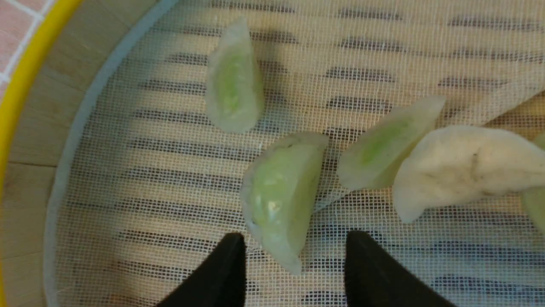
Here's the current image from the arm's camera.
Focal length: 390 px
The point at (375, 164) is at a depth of 14.8 cm.
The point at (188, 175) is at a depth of 17.0 cm.
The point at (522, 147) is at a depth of 13.1 cm.
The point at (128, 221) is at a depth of 17.0 cm.
